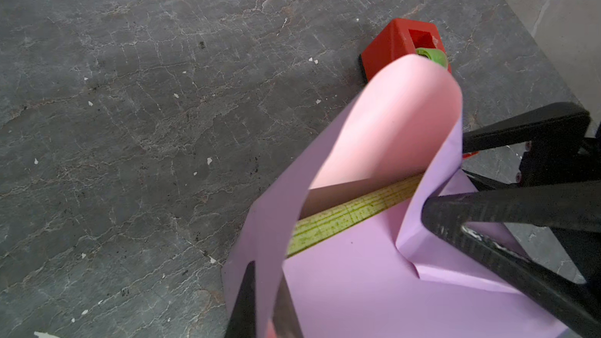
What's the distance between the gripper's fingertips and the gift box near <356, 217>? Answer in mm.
53
